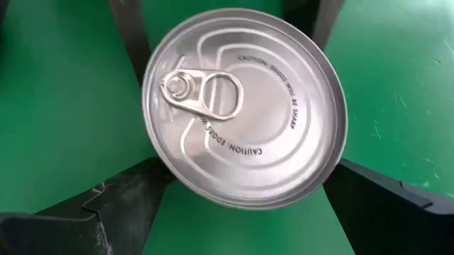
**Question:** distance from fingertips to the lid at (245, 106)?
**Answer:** 1.4in

